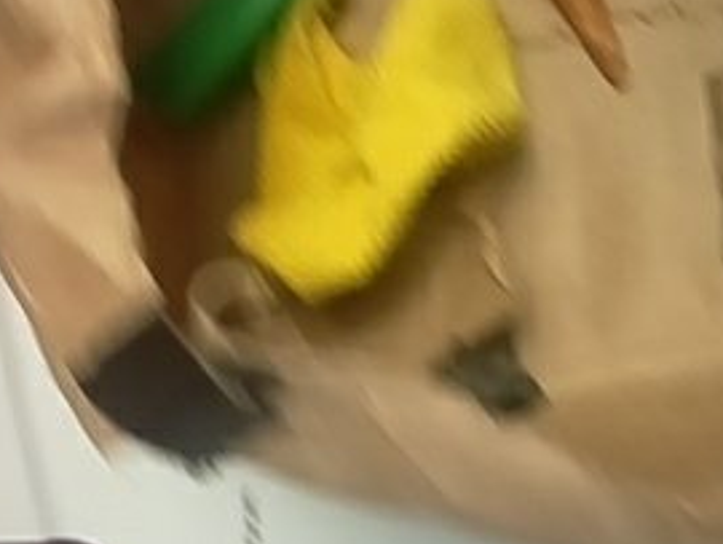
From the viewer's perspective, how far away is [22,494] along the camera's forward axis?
258 mm

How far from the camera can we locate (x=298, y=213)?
0.660ft

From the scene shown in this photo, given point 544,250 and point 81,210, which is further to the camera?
point 544,250

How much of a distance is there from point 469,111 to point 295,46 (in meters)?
0.058

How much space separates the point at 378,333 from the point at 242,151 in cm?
6.2

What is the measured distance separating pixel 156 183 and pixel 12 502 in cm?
10.3

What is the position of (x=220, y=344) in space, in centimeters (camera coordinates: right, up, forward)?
(-2.0, -1.0, 12.4)

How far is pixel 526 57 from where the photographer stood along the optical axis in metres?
0.248

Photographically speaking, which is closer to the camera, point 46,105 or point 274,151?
point 46,105

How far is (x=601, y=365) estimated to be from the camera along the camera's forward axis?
0.787 feet

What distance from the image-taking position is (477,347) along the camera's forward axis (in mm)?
241

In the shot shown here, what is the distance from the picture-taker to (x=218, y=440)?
0.138m

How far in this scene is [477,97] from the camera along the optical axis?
202 millimetres

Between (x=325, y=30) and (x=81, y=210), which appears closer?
(x=81, y=210)

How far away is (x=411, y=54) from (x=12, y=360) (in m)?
0.145

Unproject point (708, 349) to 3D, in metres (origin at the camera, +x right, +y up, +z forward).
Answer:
(0.096, -0.021, 0.237)

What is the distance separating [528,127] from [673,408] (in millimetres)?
87

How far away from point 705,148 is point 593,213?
0.037 m

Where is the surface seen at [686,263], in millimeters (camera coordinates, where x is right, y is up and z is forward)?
(90, 2, 240)

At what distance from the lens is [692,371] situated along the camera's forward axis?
0.776ft

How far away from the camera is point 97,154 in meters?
0.139
